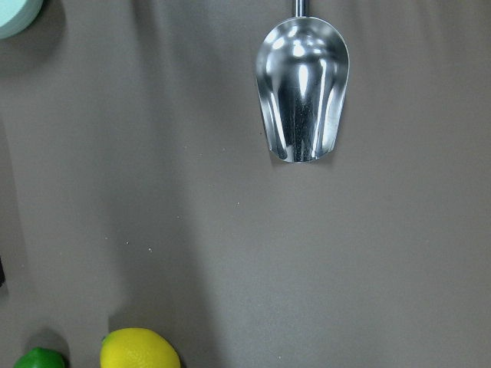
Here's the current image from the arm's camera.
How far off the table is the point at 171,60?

0 millimetres

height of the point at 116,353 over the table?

52 millimetres

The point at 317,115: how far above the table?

26 millimetres

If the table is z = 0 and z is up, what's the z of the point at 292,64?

33 millimetres

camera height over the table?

405 millimetres

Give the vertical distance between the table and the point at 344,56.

40 millimetres

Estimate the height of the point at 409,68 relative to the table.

0 millimetres

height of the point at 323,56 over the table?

38 millimetres

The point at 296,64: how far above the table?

33 millimetres

